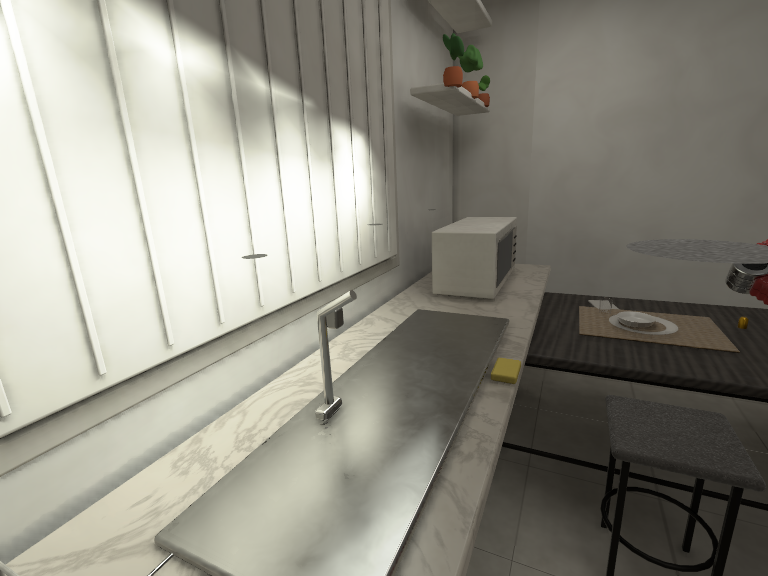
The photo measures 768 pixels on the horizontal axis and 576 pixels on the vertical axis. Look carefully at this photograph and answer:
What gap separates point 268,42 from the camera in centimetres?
116.9

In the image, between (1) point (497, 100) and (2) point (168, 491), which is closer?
(2) point (168, 491)

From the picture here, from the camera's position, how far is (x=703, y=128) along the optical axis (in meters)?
2.454

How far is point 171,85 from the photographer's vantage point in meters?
0.916

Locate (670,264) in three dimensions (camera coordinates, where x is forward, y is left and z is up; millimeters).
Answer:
(2714, -1986, 163)

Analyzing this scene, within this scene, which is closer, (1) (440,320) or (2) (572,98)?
(1) (440,320)

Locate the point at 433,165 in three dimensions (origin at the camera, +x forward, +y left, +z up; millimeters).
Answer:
(2759, -349, 864)

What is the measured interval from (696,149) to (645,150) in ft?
0.905

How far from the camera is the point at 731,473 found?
119.3 centimetres

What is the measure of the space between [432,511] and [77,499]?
0.764m

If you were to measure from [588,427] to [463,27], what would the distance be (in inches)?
108.37

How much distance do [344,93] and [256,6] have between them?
49.5 centimetres

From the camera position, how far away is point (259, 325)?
4.258 feet

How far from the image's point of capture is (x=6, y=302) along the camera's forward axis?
677 mm

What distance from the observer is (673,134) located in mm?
2525

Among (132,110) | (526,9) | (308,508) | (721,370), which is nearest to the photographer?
(308,508)

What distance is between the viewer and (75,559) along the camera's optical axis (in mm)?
710

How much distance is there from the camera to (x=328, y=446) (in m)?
0.951

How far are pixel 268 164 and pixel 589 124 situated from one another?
2.434 metres

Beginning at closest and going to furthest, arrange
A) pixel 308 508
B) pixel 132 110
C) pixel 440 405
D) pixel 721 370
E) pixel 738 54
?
pixel 308 508 → pixel 132 110 → pixel 440 405 → pixel 721 370 → pixel 738 54

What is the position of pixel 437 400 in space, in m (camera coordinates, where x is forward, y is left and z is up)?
(1.126, -0.154, -0.324)

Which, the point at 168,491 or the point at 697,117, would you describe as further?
the point at 697,117

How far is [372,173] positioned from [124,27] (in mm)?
1121
